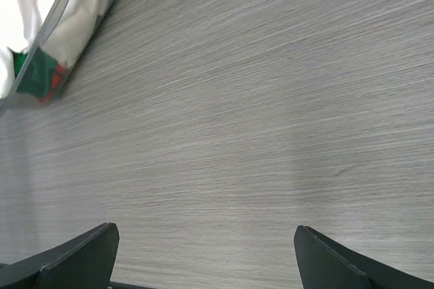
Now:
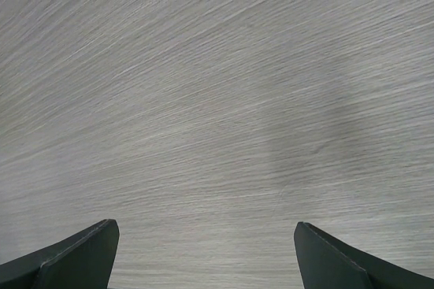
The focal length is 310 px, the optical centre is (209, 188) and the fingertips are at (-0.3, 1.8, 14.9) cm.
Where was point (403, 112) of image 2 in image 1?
[420, 148]
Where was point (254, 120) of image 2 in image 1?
[284, 140]
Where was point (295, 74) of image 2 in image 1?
[326, 104]
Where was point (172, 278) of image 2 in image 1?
[187, 279]
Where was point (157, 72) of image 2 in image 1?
[198, 88]
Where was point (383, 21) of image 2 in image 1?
[409, 68]
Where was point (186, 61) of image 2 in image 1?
[226, 82]
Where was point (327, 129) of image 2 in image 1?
[349, 156]
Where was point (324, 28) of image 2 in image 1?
[356, 68]
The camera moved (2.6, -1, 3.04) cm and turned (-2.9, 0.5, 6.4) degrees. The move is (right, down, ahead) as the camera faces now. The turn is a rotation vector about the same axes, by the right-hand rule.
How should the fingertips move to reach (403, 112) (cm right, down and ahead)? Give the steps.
Same point in image 1: (420, 148)
Lens distortion: small
With the camera's turn undone = (420, 148) rotated by (2.9, -0.5, -6.4) degrees = (411, 109)
Disparity in x = 411 − 403 = 8 px, too small to triangulate
Estimated depth ≈ 23.2 cm
Right of the camera ≈ 14.7 cm
Down from the camera ≈ -5.8 cm
From the fingertips = (right, down, depth) − fingertips = (14.7, -5.8, 23.2) − (-0.3, 1.8, 14.9) = (15.0, -7.6, 8.3) cm
Would closing now pinch that exact spot? no
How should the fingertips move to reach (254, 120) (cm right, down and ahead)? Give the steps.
Same point in image 1: (284, 140)
Lens distortion: small
With the camera's turn undone = (284, 140) rotated by (2.9, -0.5, -6.4) degrees = (275, 116)
Disparity in x = 275 − 254 = 21 px
Pixels from centre = 275 − 209 = 66 px
Depth = (focal length × move right − pixels from centre × move ahead) ÷ disparity = (310 × 2.6 − 66 × 3.04) ÷ 21 = (806 − 200.64) ÷ 21 = 605.36 ÷ 21 = 28.8 cm
Right of the camera = (x − centre x) × depth ÷ focal length = (254 − 209) × 28.8 ÷ 310 = 4.2 cm
Down from the camera = (y − centre y) × depth ÷ focal length = (120 − 188) × 28.8 ÷ 310 = -6.3 cm
From the fingertips = (right, down, depth) − fingertips = (4.2, -6.3, 28.8) − (-0.3, 1.8, 14.9) = (4.5, -8.1, 13.9) cm
Would closing now pinch that exact spot? no
